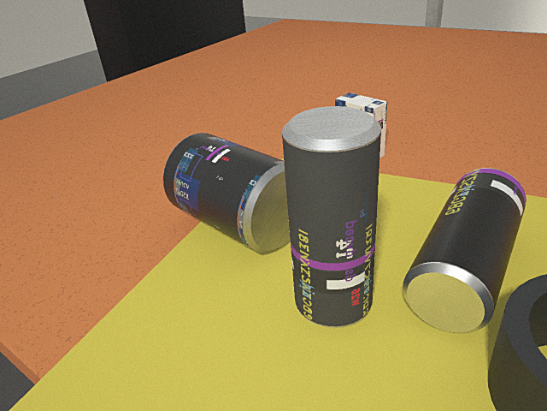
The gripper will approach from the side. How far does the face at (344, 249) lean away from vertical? 0 degrees
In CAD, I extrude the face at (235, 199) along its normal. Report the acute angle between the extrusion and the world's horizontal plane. 33 degrees
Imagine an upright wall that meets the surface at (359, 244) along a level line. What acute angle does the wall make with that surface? 0 degrees
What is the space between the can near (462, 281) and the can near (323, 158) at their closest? 19 mm
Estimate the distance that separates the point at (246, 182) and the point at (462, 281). 158 mm
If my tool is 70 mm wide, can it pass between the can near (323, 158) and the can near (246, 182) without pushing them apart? no
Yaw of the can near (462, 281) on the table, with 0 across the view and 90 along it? 58 degrees
